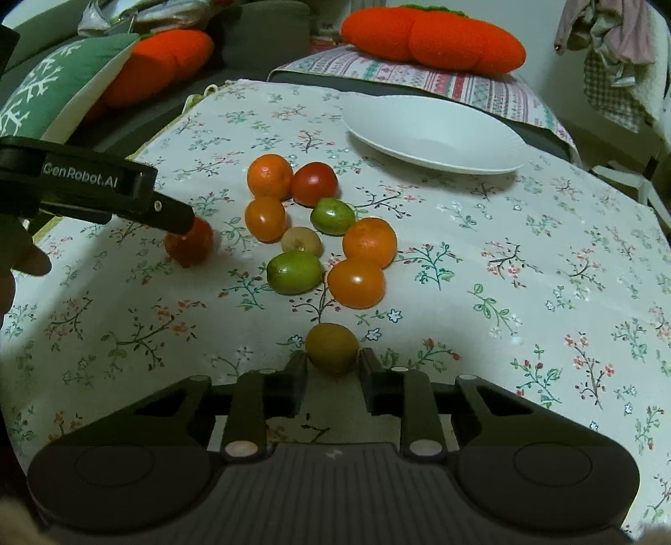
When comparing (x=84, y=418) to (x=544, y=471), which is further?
(x=84, y=418)

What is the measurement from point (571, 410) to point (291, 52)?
787mm

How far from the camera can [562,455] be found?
0.145 ft

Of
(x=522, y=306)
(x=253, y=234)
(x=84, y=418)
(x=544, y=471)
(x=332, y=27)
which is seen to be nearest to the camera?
(x=544, y=471)

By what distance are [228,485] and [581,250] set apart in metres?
0.336

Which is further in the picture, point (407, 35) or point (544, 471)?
point (407, 35)

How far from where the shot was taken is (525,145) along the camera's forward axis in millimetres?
277

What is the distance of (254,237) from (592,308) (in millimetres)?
287

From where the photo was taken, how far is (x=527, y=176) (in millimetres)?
321

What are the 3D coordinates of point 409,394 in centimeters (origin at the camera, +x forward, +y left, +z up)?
(8.2, -2.1, -3.1)

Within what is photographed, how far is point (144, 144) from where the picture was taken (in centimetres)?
37.2

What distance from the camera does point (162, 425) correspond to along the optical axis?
0.059 m

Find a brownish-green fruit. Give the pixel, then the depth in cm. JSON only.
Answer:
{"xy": [331, 347], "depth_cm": 13.9}

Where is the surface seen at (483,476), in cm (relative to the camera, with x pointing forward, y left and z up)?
(4.4, -2.7, -3.5)

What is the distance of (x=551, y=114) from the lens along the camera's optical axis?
373 millimetres

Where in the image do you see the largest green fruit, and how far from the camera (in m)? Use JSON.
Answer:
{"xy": [295, 273], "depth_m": 0.191}

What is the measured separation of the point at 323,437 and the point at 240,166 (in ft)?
0.922

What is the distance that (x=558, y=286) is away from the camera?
0.681ft

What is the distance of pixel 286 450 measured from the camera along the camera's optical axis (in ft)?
0.184
